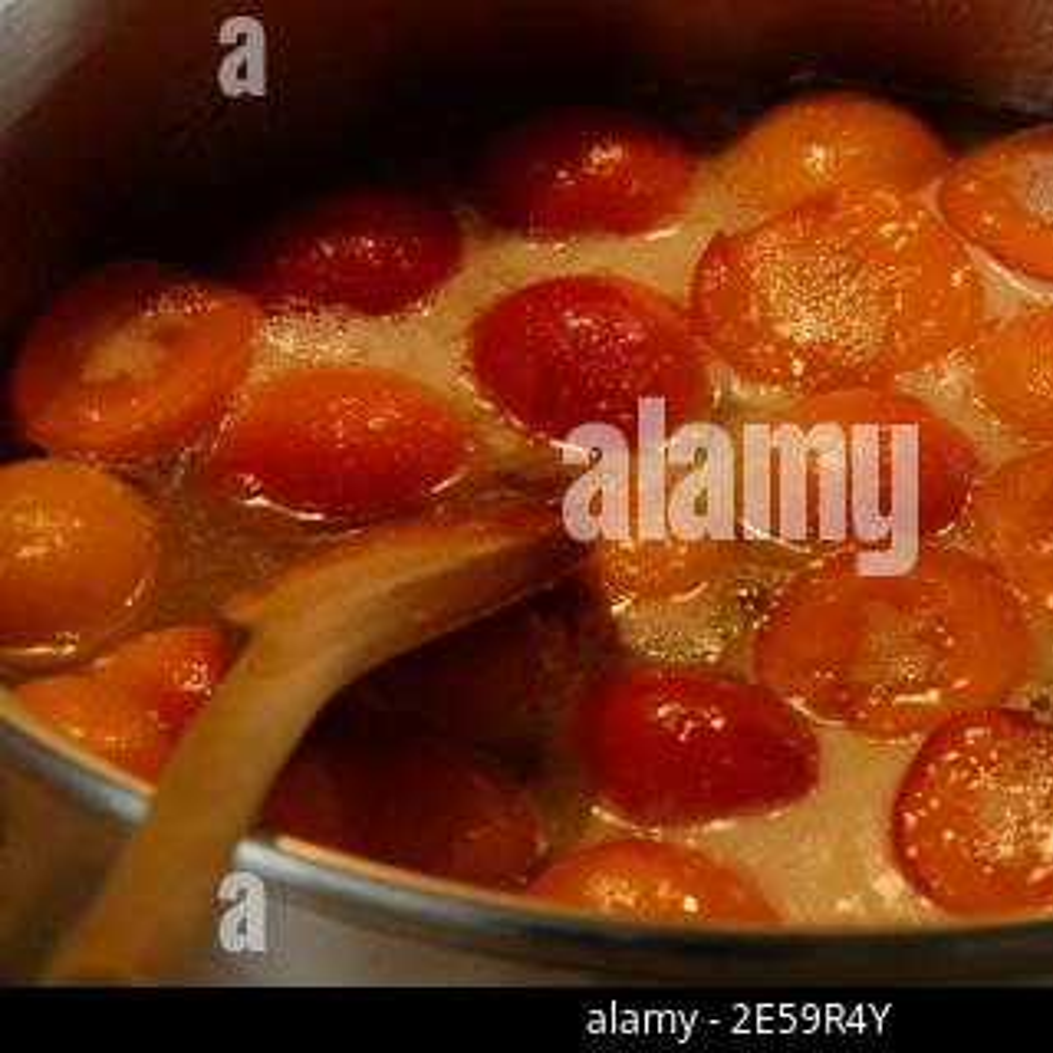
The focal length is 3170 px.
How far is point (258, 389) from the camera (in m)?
0.594
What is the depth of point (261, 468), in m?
0.580
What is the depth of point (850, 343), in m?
0.608
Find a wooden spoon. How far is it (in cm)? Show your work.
Position in the image: (281, 705)
Edge pixels: (51, 982), (505, 508)
Size in pixels = sqrt((505 - 51)**2 + (982 - 508)**2) = 656 px
Actual size ~ 9.4 cm
Depth = focal length * actual size / size in pixels = 3170 * 9.4 / 656 = 45.4 cm
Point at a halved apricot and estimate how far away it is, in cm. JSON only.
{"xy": [1048, 817], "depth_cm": 50.4}
